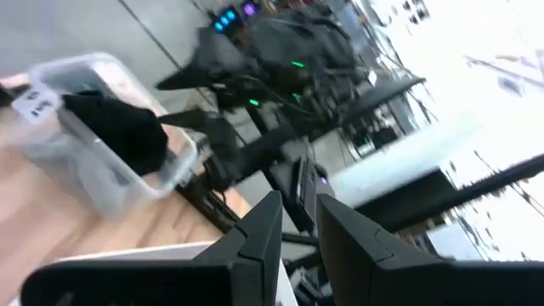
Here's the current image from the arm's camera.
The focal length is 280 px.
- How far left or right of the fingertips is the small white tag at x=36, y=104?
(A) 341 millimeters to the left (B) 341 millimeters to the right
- (A) 341 millimeters to the left
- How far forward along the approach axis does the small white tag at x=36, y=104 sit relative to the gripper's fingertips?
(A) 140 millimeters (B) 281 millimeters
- (B) 281 millimeters
